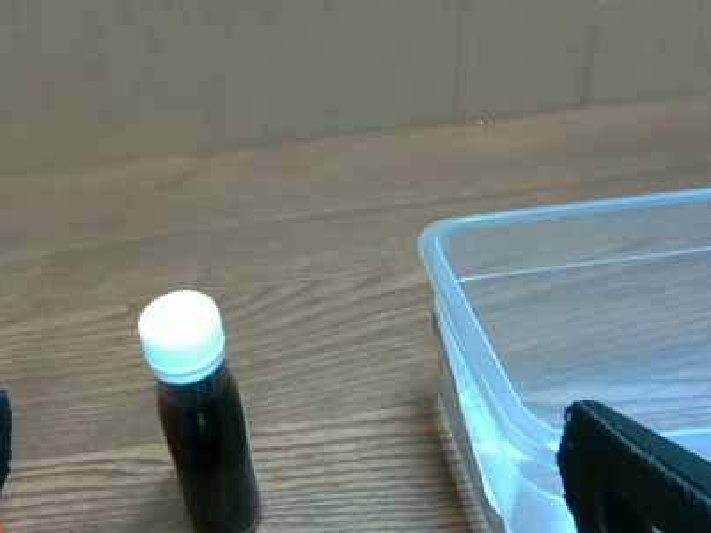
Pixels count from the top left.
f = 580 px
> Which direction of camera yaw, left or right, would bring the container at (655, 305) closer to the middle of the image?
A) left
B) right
B
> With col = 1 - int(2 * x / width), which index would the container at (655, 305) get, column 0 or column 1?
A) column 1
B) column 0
B
